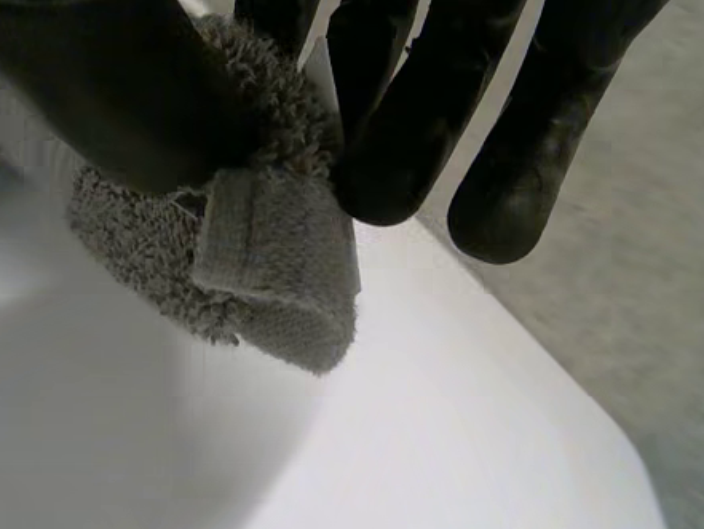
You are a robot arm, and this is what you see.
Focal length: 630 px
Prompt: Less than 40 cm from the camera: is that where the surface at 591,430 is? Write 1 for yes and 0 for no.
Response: 0

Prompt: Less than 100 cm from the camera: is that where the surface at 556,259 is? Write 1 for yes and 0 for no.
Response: 1

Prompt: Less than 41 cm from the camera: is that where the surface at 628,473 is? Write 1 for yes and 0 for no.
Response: 0

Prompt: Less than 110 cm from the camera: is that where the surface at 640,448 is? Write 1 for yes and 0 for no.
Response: 1

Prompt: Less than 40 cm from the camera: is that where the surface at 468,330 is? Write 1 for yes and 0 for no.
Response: 0

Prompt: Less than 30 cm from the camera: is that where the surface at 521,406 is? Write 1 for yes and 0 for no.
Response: 0

